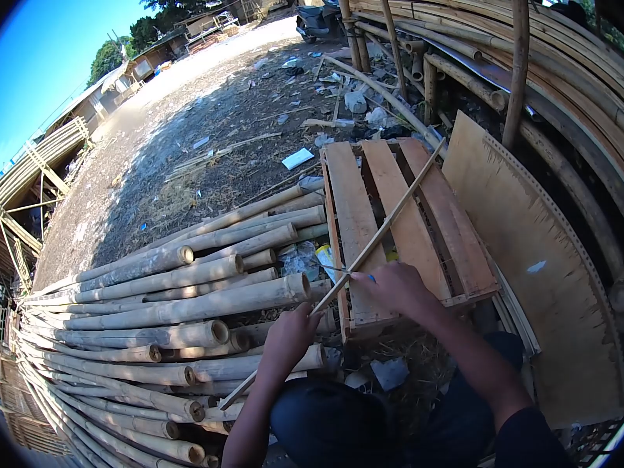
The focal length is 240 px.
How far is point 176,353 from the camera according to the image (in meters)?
0.771

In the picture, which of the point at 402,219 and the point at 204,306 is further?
the point at 204,306

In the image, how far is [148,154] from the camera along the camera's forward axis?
8.490 ft

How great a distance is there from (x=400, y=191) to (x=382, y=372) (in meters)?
0.550

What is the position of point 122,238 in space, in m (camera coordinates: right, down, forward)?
(-1.736, 0.048, 1.687)

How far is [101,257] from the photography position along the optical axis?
1.681m

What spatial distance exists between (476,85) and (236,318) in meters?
1.420

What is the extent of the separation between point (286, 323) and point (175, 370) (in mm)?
514

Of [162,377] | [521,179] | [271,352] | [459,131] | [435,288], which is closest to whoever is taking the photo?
[271,352]

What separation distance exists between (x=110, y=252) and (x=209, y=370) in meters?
1.907

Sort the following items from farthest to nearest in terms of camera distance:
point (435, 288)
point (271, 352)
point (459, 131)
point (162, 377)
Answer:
1. point (459, 131)
2. point (162, 377)
3. point (435, 288)
4. point (271, 352)

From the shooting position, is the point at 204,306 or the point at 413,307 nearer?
the point at 413,307

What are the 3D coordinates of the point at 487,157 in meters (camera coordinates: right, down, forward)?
(0.613, -0.264, 0.640)

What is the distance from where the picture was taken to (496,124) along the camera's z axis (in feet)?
3.164

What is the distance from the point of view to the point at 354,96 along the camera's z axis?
1.533 meters

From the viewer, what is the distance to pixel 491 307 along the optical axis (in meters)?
0.618

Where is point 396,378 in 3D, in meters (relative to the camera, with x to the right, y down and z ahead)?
(0.256, 0.444, 0.603)

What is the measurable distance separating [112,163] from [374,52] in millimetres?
4788

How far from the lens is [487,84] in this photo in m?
0.590

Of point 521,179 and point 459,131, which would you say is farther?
point 459,131

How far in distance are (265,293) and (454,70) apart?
3.795 feet

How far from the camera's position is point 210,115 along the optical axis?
2.541 m

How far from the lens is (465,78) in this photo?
678 mm
